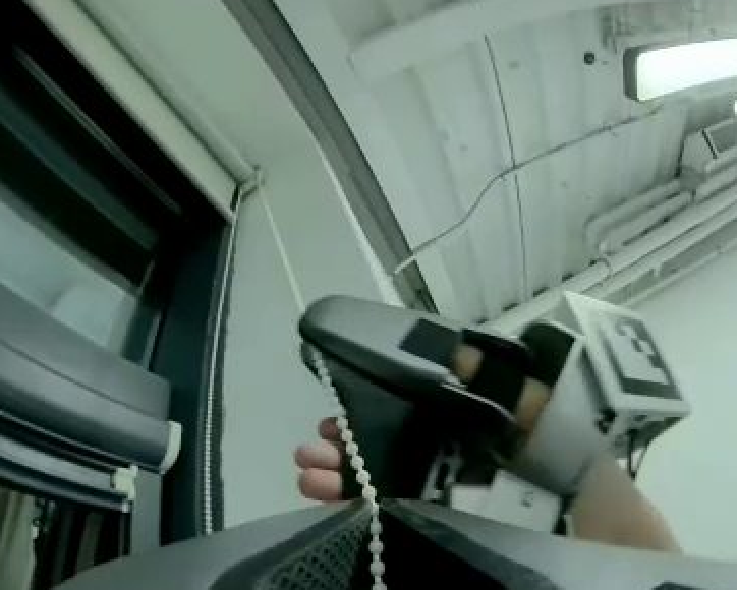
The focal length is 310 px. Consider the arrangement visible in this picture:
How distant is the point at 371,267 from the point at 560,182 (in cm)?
150.9

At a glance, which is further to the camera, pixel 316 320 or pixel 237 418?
pixel 237 418

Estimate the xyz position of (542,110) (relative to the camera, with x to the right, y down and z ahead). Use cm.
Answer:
(71.7, -80.3, 114.5)

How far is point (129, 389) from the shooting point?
0.27m

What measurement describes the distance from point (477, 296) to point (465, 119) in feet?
3.46

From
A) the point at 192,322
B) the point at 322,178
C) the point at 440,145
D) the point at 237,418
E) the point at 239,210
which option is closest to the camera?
the point at 237,418

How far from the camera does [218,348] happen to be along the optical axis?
1.301 feet

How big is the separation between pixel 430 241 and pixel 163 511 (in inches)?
45.95

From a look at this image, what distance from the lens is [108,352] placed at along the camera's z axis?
273 mm

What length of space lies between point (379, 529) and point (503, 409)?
0.221ft

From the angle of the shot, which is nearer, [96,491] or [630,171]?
[96,491]

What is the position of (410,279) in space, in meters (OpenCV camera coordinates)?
(0.220, -0.083, 1.642)

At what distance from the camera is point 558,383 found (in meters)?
0.11

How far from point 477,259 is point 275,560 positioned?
1.73 m

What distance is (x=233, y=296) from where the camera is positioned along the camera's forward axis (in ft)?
1.62

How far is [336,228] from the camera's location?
46.1 cm

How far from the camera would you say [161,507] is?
0.733ft

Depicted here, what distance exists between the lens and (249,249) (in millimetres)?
562

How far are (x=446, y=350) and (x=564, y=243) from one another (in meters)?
1.99

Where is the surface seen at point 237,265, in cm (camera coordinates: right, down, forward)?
(-24.0, -5.9, 55.0)

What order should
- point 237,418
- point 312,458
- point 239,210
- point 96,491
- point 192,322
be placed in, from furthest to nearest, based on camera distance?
point 239,210 > point 192,322 > point 237,418 > point 96,491 > point 312,458

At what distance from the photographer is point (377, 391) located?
0.14m

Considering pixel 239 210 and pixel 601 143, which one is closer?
pixel 239 210
